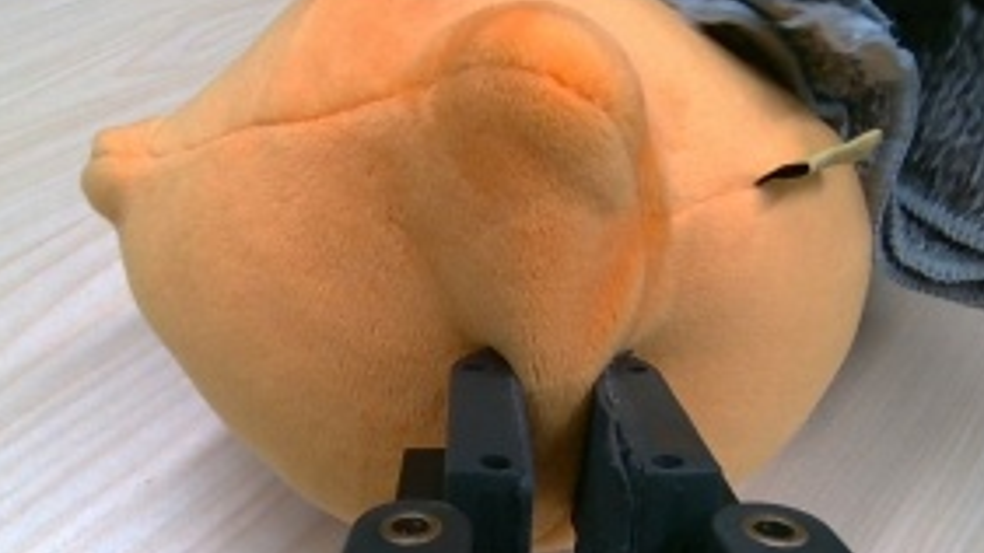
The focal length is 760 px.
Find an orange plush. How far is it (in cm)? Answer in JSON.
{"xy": [449, 183], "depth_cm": 9.0}
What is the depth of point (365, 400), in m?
0.11
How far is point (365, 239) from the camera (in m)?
0.10
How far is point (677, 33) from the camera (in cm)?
12.9
